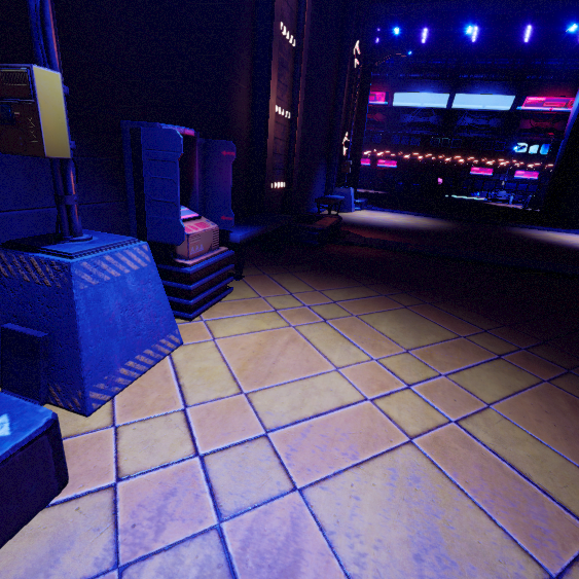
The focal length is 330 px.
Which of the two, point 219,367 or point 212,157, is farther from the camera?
point 212,157

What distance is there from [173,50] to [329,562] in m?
5.69

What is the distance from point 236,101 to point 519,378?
6.38 m

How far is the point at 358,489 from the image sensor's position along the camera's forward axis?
1.90 m

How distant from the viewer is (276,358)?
3.09 metres

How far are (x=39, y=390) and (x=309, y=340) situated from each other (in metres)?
2.22

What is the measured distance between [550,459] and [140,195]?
398cm

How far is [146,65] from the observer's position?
4084 millimetres

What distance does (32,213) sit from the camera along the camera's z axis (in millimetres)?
3164

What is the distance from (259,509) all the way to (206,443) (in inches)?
21.6

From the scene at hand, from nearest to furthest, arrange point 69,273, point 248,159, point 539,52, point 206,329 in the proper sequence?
1. point 69,273
2. point 206,329
3. point 248,159
4. point 539,52

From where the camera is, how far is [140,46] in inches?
155

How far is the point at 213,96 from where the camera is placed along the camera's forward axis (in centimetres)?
555

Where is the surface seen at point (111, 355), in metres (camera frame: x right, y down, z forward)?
(-1.28, 0.47, 2.43)

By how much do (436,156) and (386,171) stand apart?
647cm

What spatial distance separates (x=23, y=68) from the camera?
184 cm

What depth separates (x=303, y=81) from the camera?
8.56 m

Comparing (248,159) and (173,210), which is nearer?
(173,210)

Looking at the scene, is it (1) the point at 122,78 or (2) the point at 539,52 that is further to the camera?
(2) the point at 539,52

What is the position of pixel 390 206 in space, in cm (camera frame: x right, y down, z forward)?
(582, -482, 1866)

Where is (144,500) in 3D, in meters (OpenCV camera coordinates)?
(-0.75, 1.09, 1.76)

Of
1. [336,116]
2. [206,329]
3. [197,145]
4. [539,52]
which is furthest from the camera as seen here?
[539,52]

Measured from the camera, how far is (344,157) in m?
16.6
